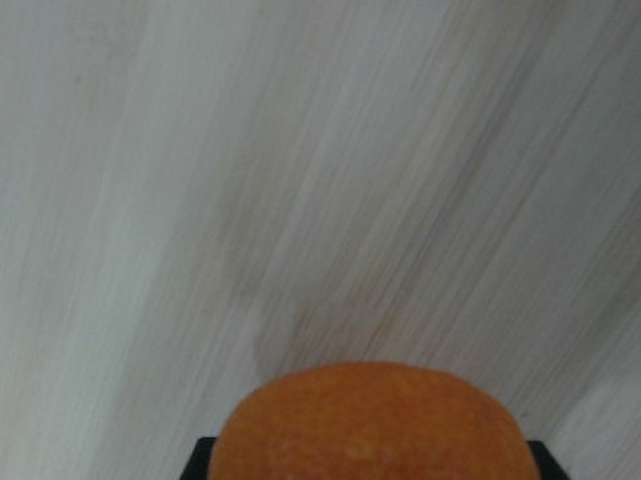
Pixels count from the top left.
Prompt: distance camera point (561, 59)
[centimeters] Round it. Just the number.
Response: 13

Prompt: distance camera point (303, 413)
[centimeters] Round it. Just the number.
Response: 13

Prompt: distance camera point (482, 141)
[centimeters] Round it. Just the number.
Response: 14

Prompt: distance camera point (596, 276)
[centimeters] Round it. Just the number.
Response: 15

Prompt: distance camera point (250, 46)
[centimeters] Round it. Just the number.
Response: 14

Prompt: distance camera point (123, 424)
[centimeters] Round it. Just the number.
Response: 18

